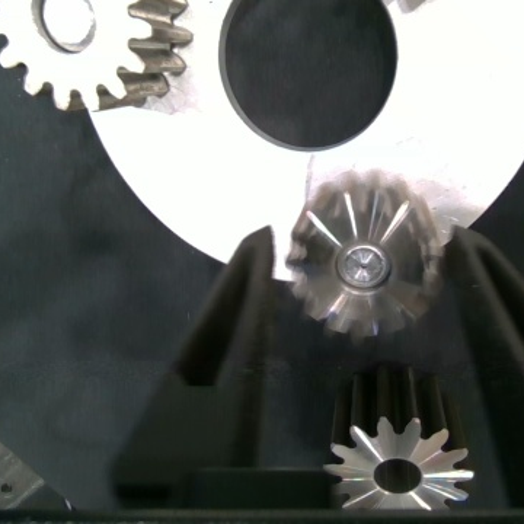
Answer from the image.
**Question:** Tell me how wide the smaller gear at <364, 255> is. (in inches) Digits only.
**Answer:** 1.5

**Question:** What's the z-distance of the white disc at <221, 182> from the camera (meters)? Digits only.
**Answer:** 0.148

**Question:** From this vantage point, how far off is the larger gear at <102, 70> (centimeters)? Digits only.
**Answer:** 11.6

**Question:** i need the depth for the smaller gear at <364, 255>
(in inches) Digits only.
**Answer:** 4.6

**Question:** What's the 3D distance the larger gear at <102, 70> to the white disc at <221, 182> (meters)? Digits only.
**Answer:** 0.045

